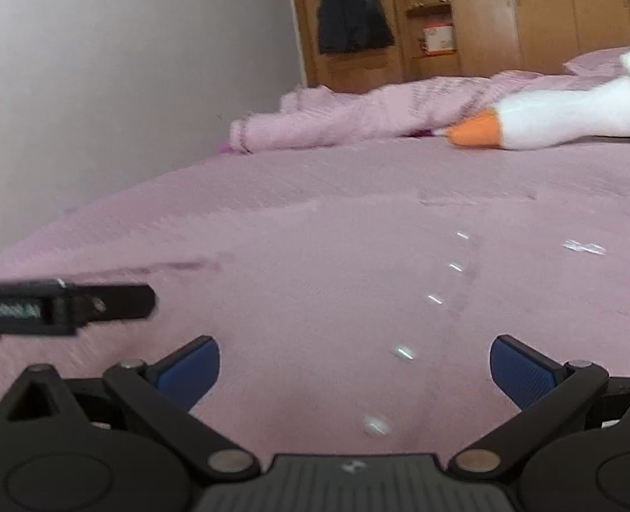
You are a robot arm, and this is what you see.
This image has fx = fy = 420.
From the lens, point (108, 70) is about 2.0 m away.
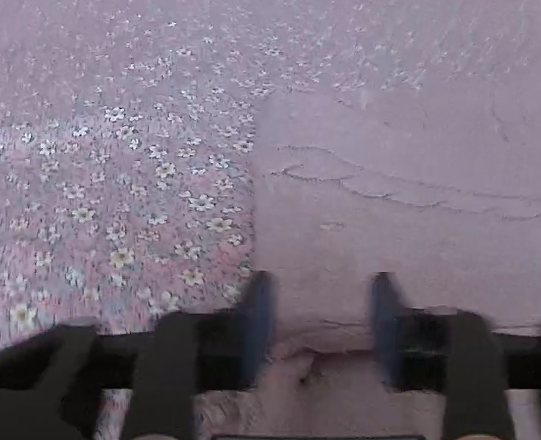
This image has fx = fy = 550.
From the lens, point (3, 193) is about 0.3 m away.
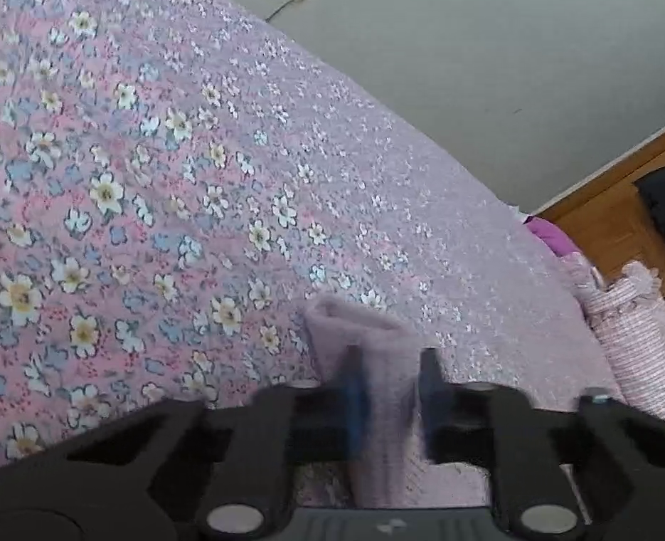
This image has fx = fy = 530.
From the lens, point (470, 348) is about 0.4 m away.
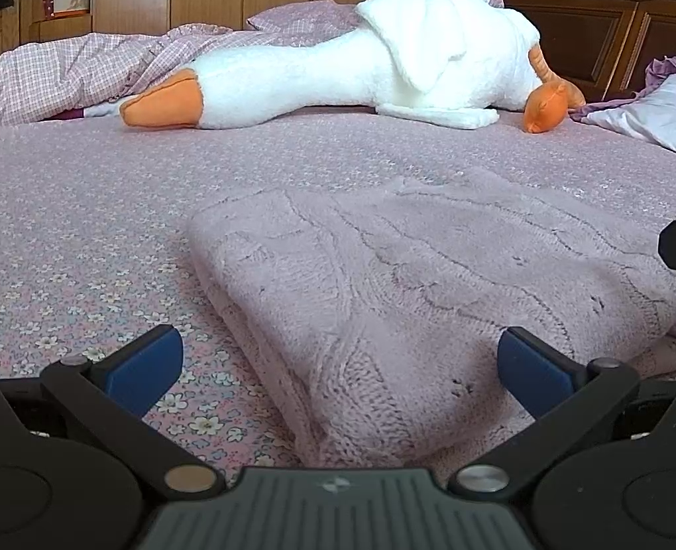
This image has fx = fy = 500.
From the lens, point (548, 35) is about 1.4 m away.
